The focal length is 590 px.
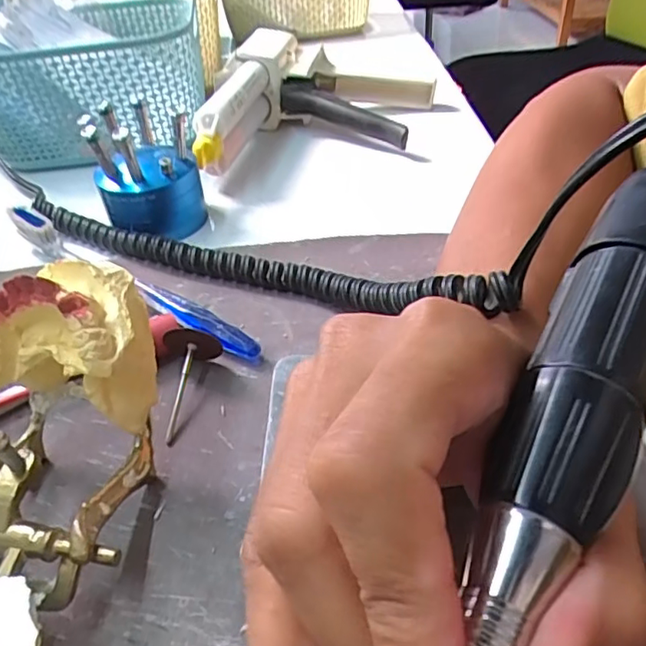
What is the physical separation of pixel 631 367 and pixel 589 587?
45 millimetres

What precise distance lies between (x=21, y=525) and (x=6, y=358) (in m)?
0.05

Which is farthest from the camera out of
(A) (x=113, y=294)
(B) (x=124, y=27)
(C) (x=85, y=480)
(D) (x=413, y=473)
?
(B) (x=124, y=27)

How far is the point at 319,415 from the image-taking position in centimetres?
12.2

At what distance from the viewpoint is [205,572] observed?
192 mm

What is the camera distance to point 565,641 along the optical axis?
10.1 centimetres

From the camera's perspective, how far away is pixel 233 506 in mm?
210

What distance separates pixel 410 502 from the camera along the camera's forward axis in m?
0.09

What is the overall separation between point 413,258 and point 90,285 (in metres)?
0.17

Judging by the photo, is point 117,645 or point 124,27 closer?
point 117,645

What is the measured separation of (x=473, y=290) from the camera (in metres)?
0.21

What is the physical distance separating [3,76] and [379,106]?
0.874 ft

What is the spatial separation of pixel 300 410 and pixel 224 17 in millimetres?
597

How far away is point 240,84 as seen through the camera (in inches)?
15.44

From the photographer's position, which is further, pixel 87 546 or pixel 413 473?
pixel 87 546

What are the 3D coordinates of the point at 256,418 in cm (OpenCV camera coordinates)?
(-2.7, 3.9, 24.0)

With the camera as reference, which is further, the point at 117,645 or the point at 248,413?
the point at 248,413

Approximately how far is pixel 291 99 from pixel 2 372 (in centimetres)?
31.1

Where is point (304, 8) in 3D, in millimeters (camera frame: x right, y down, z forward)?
(-18, -315, 590)

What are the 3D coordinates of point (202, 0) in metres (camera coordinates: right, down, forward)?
(-0.097, -0.262, 0.479)

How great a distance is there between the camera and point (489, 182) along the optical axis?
0.925 ft

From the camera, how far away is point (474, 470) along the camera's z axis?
128mm

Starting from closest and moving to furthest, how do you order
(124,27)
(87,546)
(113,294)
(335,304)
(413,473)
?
(413,473), (87,546), (113,294), (335,304), (124,27)
